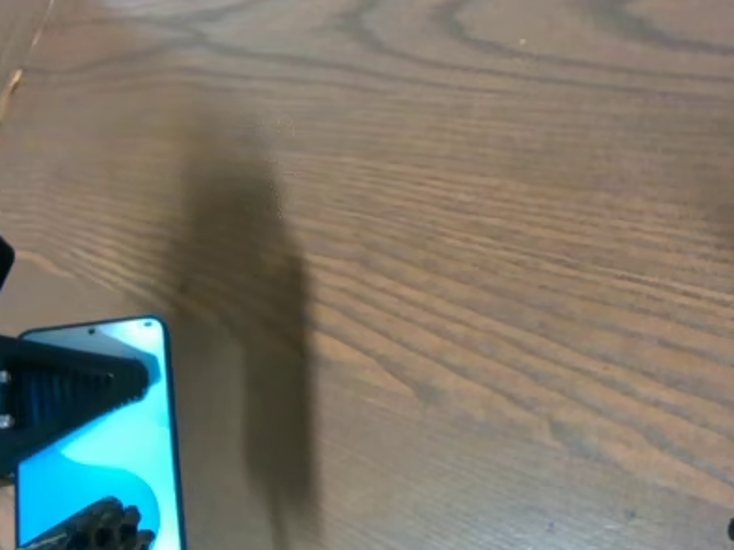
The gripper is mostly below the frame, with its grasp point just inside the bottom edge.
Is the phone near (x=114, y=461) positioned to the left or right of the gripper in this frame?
The phone near (x=114, y=461)? left.
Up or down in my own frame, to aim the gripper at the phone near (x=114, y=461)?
Move down.
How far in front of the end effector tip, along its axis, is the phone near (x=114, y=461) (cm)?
Roughly 16.6 centimeters.
